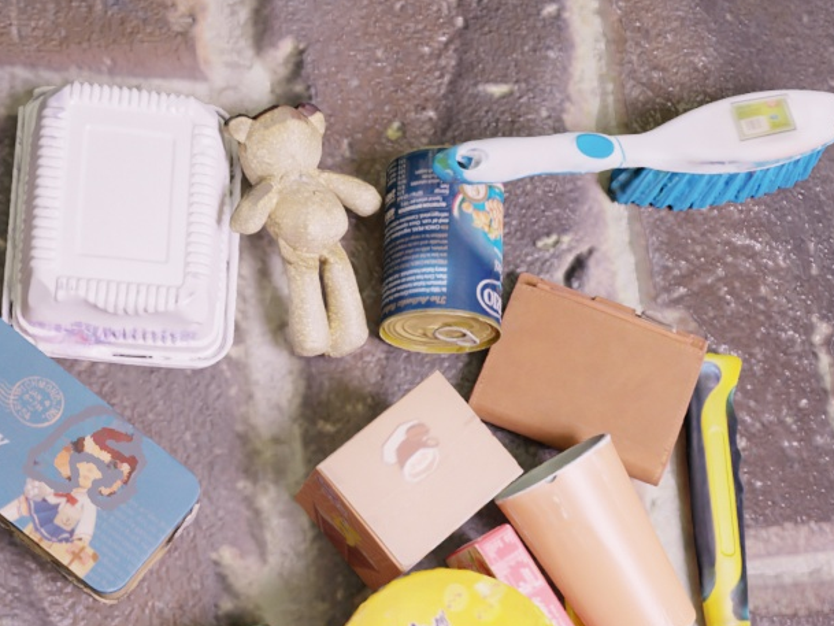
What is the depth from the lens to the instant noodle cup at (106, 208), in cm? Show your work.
Opposite edges: (122, 86), (122, 364)
True size across the view ≈ 16.6 cm
Size in pixels = 364 - 86 = 278 px
Focal length ≈ 1260 px
Depth = focal length · true size / size in pixels = 1260 · 16.6 / 278 = 75.2 cm
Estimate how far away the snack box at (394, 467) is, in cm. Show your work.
Opposite edges: (332, 545), (482, 421)
True size across the view ≈ 11.4 cm
Size in pixels = √((482 - 332)² + (545 - 421)²) = 195 px
Depth = focal length · true size / size in pixels = 1260 · 11.4 / 195 = 73.7 cm
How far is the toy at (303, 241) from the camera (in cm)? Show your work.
Opposite edges: (302, 104), (313, 357)
True size across the view ≈ 15.5 cm
Size in pixels = √((313 - 302)² + (357 - 104)²) = 253 px
Depth = focal length · true size / size in pixels = 1260 · 15.5 / 253 = 77.2 cm
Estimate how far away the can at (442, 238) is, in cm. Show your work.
Opposite edges: (443, 148), (435, 353)
True size across the view ≈ 12.7 cm
Size in pixels = √((443 - 435)² + (353 - 148)²) = 205 px
Depth = focal length · true size / size in pixels = 1260 · 12.7 / 205 = 78.1 cm
